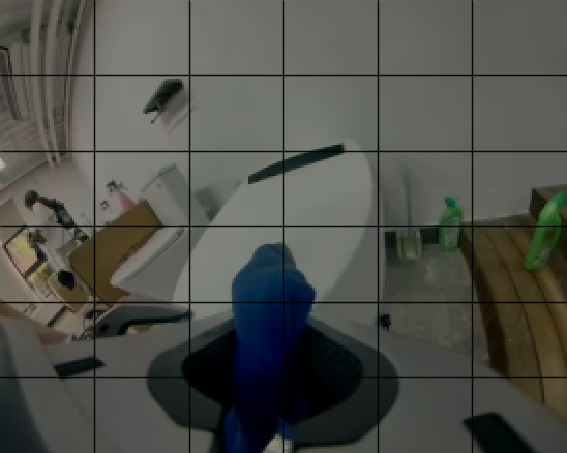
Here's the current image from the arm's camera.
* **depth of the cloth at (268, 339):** 0.08 m
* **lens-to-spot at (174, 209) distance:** 0.87 m
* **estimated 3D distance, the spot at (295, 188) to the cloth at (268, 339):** 0.35 m
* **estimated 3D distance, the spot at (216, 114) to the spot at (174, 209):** 0.54 m
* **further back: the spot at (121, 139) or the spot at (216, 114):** the spot at (121, 139)
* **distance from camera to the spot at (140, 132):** 1.00 m
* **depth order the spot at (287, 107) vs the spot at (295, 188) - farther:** the spot at (287, 107)
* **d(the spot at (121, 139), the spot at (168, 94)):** 0.91 m
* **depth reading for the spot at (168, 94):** 0.72 m
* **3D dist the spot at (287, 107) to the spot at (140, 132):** 1.14 m
